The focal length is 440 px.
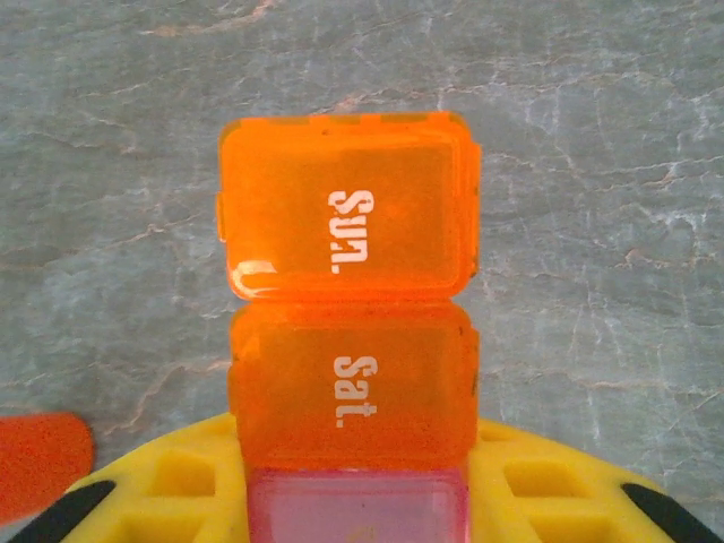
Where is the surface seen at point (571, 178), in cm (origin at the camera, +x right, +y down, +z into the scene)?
(11.7, -5.1, 25.2)

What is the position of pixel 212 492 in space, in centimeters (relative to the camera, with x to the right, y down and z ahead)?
(-2.3, 3.3, 6.4)

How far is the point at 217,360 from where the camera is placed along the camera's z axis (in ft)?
0.850

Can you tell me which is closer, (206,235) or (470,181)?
(470,181)

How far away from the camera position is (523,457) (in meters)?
0.070

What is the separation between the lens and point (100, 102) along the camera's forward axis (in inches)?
12.98

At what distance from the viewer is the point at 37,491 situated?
22.1 centimetres

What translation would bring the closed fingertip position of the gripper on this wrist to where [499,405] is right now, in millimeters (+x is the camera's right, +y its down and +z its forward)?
(68, 36, 133)

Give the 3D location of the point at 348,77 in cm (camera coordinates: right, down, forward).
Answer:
(-1.2, -12.8, 29.7)

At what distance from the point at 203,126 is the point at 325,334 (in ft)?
0.928

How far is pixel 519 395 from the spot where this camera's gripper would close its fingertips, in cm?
15.7

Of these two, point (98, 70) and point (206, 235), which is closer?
point (206, 235)

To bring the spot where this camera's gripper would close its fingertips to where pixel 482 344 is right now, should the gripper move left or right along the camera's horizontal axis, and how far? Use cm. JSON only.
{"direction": "right", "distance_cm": 6.1}

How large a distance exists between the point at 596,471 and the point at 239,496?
5.2 cm

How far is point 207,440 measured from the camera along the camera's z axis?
0.075 m

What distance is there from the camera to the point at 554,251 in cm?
24.2

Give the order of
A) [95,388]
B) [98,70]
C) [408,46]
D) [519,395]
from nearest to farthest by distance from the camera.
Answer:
[519,395] < [95,388] < [408,46] < [98,70]

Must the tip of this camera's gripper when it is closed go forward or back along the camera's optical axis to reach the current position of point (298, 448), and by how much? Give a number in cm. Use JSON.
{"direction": "back", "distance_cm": 2.3}

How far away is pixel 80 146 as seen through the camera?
12.65 inches

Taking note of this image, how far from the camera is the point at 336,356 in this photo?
0.070 metres

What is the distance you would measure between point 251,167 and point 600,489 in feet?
0.226

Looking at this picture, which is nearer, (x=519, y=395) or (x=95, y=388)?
(x=519, y=395)

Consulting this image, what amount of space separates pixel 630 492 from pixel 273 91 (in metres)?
0.305

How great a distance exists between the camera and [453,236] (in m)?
0.067

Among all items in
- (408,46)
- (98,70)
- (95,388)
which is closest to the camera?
(95,388)

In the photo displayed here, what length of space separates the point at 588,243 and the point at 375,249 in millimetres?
210

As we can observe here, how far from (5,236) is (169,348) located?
16.1 centimetres
